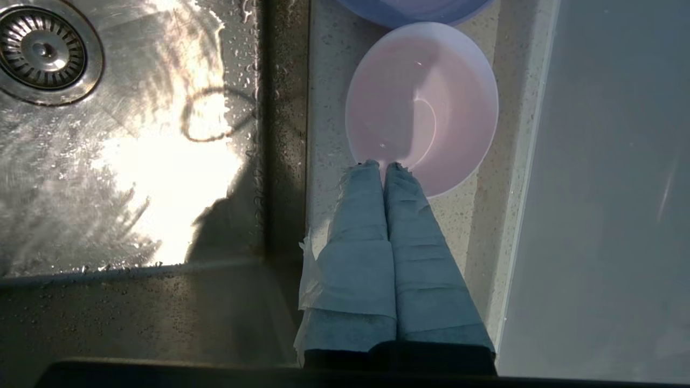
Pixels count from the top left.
<question>ok so the pale pink round bowl at (431, 102) and the spot at pixel (604, 90), which one is further away from the camera in this shot</question>
<answer>The farther one is the pale pink round bowl at (431, 102).</answer>
<question>Depth estimate for the cream speckled stone counter at (323, 135), please. Report lengths in centimetres.</question>
<answer>The depth is 26.9cm.</answer>
<question>the camera and the spot at pixel (536, 316) less than 20cm apart? Reply YES or NO.</question>
<answer>NO</answer>
<question>Between the spot at pixel (671, 188) and the spot at pixel (158, 94), which is nearer the lens?</question>
<answer>I'd say the spot at pixel (671, 188).</answer>
<question>Give me the range from the camera to the spot at pixel (595, 268). Report lengths in centimetres.</question>
<answer>Maybe 24.3cm.</answer>
<question>Give an estimate of the distance between the spot at pixel (595, 268) and the pale pink round bowl at (431, 102). Report lengths in centimetres.</question>
<answer>I get 17.1cm.</answer>
